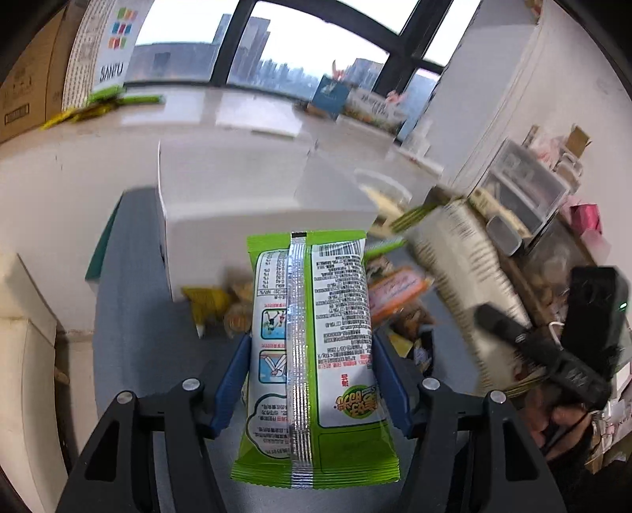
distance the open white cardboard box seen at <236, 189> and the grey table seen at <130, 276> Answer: About 0.245 m
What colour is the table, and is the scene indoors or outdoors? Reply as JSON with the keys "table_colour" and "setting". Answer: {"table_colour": "grey", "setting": "indoors"}
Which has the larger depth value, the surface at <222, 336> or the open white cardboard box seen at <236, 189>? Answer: The open white cardboard box seen at <236, 189>
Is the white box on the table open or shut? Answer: The white box is open at the top.
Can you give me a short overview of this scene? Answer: A gripper with black arms and blue tips is around a green and white packet above a grey table. Behind it are an open white box and a clutter of packets and containers, with a second gripper-like device held by a hand on the right. Large windows at the back look out on city buildings.
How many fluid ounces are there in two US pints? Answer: There are 32 US fluid ounces in two US pints.
